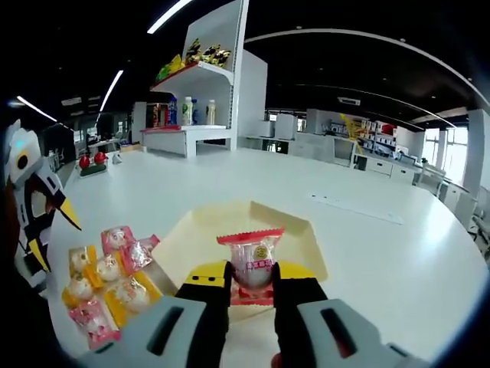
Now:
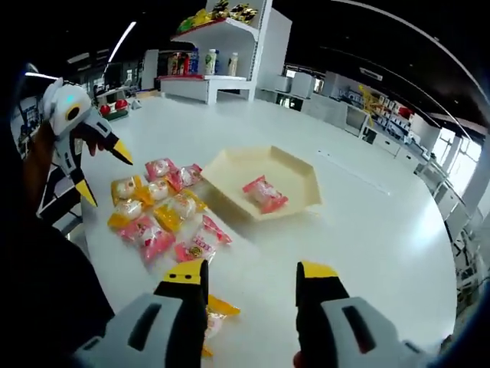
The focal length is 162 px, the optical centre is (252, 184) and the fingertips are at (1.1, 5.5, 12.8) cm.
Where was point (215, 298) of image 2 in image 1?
out of view
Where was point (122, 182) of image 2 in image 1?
[75, 253]
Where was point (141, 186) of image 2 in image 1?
[95, 260]
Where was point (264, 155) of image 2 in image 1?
[242, 213]
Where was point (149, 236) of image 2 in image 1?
[92, 329]
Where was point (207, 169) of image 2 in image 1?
[165, 243]
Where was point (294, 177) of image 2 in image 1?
[285, 239]
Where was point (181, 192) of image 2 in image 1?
[130, 276]
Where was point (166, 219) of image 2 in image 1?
[114, 310]
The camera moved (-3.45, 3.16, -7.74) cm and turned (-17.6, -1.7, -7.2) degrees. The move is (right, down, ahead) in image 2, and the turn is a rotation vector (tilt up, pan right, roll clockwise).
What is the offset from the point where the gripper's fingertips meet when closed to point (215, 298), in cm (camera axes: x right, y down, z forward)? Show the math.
Match in image 1: out of view, so can't triangulate
Depth ≈ 12.8 cm
Right of the camera ≈ -3.6 cm
Down from the camera ≈ 11.2 cm
Offset = (right, down, depth) - fingertips = (-3.6, 11.2, 12.8) - (1.1, 5.5, 12.8) = (-4.7, 5.7, 0.0) cm
Would closing now pinch that exact spot? no
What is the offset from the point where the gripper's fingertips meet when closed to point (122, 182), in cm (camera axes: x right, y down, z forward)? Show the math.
Match in image 1: (75, 253)
Lens distortion: too large to triangulate
Depth ≈ 20.5 cm
Right of the camera ≈ -21.7 cm
Down from the camera ≈ -0.3 cm
Offset = (right, down, depth) - fingertips = (-21.7, -0.3, 20.5) - (1.1, 5.5, 12.8) = (-22.8, -5.8, 7.7) cm
Would closing now pinch that exact spot? no
